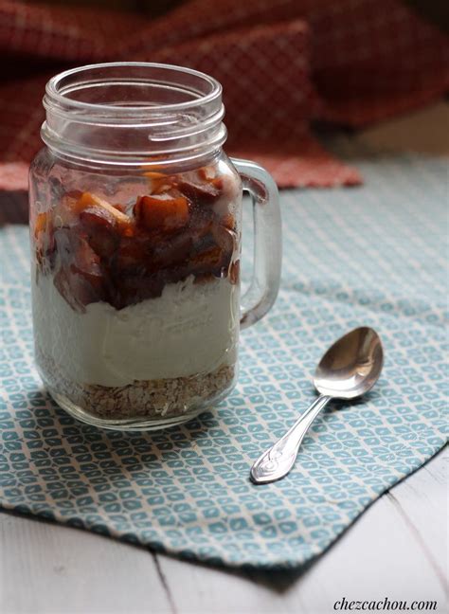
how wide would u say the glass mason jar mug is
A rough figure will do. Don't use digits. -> eighty-nine millimetres
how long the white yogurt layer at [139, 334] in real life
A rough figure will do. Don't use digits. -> seventy-four millimetres
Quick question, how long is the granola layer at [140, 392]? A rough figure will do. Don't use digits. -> sixty-seven millimetres
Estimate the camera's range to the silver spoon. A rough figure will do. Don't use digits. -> five hundred sixty-four millimetres
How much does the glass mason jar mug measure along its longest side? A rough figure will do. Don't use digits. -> one hundred thirty-one millimetres
